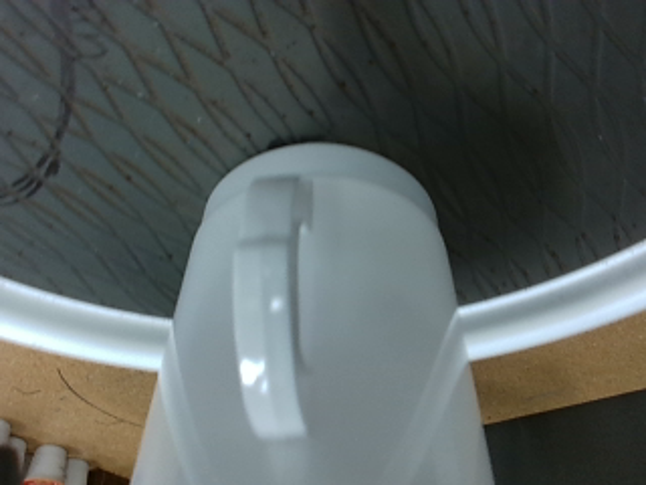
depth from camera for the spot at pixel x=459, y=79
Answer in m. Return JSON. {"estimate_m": 0.133}
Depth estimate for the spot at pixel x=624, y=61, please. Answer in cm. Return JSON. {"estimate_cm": 13.0}
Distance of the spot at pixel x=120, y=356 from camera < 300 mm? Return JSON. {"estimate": true}
